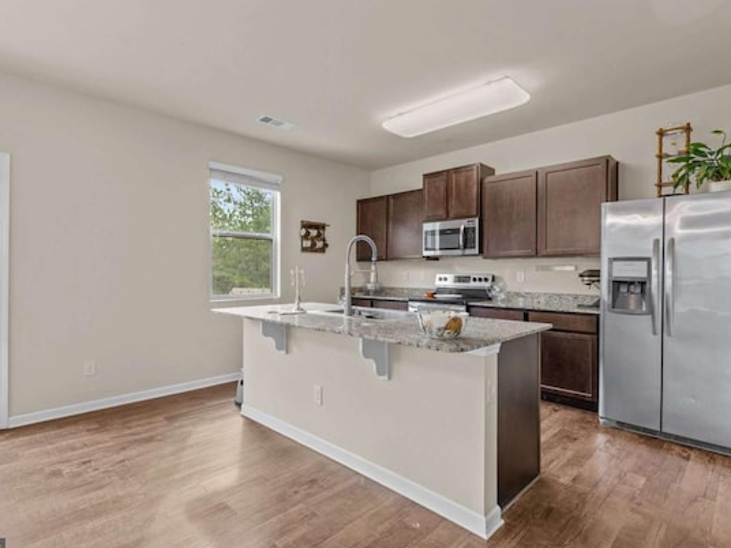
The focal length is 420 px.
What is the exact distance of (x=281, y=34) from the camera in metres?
2.54

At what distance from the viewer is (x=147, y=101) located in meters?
3.52

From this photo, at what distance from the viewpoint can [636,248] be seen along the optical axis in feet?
10.0

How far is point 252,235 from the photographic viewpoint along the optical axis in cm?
466

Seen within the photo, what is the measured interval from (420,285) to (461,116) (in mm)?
2489

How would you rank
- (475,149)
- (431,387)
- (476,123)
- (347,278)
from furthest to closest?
(475,149) → (476,123) → (347,278) → (431,387)

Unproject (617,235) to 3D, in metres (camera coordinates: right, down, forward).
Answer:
(1.85, -0.29, 3.16)

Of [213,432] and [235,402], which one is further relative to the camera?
[235,402]

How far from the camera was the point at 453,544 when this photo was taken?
5.91 feet

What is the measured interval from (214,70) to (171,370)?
2.67 meters

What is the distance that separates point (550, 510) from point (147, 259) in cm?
359

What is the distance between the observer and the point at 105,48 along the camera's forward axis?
2.67 metres

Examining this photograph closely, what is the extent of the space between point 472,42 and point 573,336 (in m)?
2.40

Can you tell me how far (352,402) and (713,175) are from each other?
9.33 feet

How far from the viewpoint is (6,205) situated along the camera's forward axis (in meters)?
3.01

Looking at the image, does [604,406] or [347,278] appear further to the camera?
[604,406]

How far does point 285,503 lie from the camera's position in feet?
6.87

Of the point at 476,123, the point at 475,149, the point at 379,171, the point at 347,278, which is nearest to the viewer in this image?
the point at 347,278

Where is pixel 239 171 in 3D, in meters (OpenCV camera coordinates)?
(-1.34, -1.09, 4.43)

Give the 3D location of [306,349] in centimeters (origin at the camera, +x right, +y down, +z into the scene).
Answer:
(-40, 51, 280)

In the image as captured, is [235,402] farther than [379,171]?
No

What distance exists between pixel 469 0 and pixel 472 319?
174cm

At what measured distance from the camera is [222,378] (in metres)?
4.35
